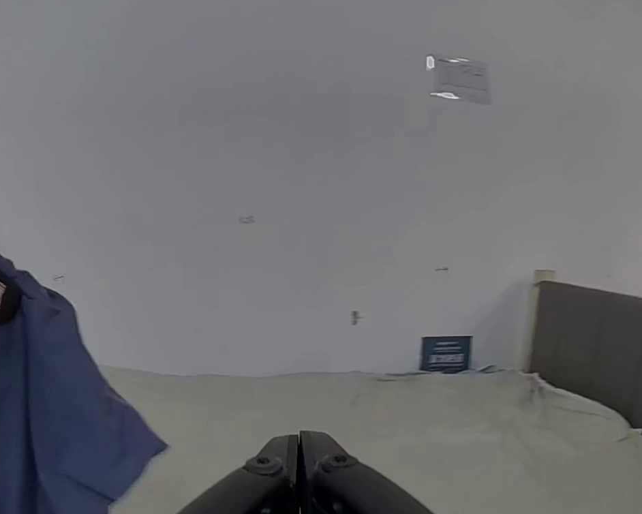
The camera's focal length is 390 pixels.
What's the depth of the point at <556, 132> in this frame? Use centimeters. The depth is 119.3 centimeters.
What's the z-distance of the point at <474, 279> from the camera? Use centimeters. It's roughly 119.1 centimeters from the lens.
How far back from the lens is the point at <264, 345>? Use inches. It's about 45.0 inches away.
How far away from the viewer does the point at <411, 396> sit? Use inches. Depth: 37.2 inches.
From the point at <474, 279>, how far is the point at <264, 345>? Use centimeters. About 69.6 centimeters, straight-line.
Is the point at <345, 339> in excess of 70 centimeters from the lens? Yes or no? Yes.
